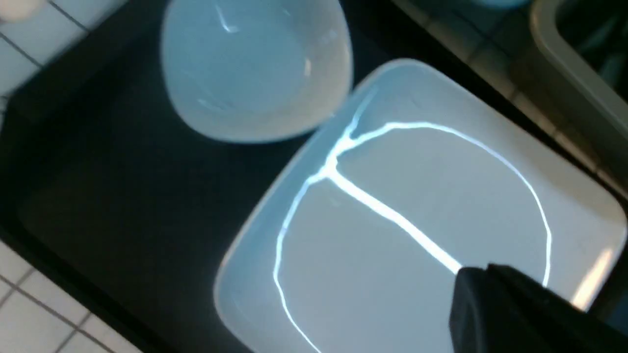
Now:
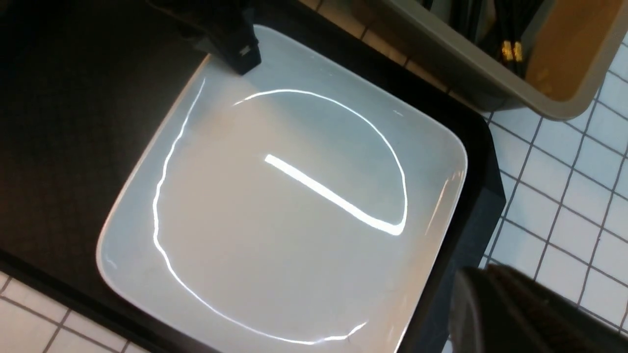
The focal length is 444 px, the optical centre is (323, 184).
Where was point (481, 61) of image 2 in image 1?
out of view
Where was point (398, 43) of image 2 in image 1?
[551, 108]
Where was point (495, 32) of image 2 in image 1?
out of view
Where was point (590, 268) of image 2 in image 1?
out of view
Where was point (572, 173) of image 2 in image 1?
out of view
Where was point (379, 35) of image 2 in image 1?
[529, 94]
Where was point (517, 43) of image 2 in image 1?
out of view
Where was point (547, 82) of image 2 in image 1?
out of view
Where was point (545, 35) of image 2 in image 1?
out of view
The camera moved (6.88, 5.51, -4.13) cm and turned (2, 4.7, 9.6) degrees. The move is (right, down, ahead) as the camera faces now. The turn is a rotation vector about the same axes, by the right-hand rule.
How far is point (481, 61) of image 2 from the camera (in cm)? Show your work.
Same point in image 1: out of view, so can't triangulate
Depth: about 33.4 cm
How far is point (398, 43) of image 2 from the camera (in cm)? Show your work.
Same point in image 1: (551, 108)
Lens distortion: small
With the camera's turn undone = (551, 108) rotated by (-2, -4.7, -9.6) degrees = (492, 94)
Parallax in x = 492 - 398 = 94 px
Pixels from centre = 492 - 323 = 169 px
Depth = (focal length * move right - pixels from centre * move ahead) / parallax = (444 * 6.88 - 169 * (-4.13)) / 94 = (3054.72 - (-697.97)) / 94 = 3752.69 / 94 = 39.9 cm
